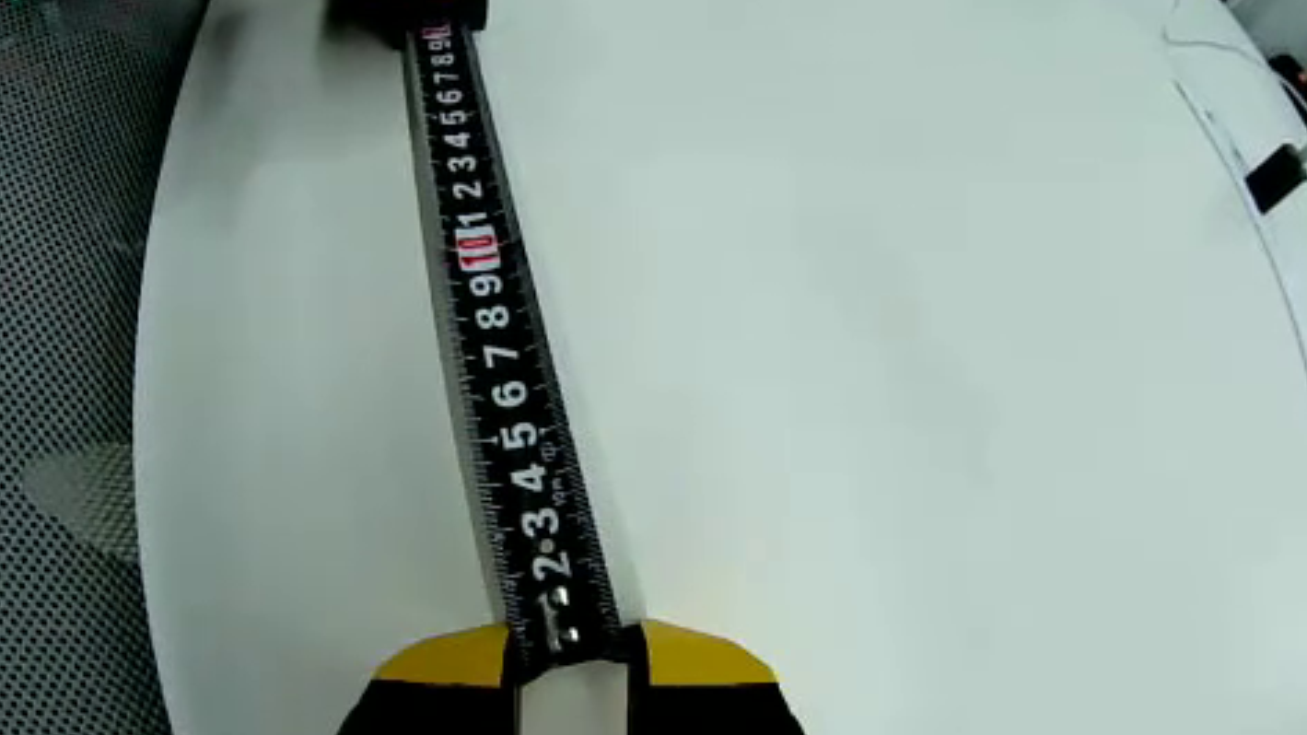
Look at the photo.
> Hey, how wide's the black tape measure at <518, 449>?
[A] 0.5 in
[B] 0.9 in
B
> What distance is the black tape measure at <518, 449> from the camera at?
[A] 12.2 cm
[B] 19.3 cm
A
